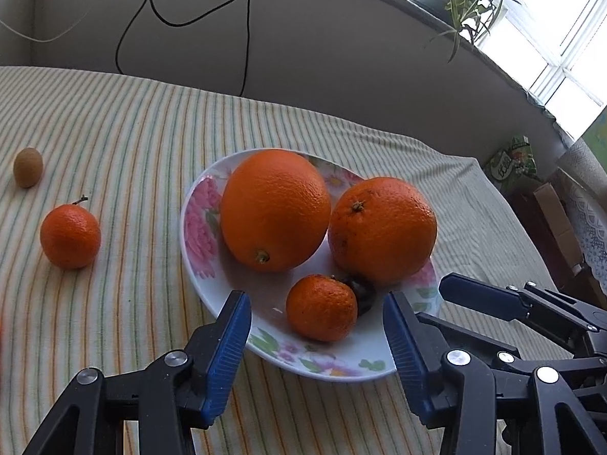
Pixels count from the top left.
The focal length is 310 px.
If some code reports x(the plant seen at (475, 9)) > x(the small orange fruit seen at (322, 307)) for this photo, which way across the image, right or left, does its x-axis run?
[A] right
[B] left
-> [A] right
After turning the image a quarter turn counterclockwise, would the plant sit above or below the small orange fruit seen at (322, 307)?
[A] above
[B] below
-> [A] above
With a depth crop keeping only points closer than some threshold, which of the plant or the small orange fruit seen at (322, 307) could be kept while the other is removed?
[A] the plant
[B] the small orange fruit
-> [B] the small orange fruit
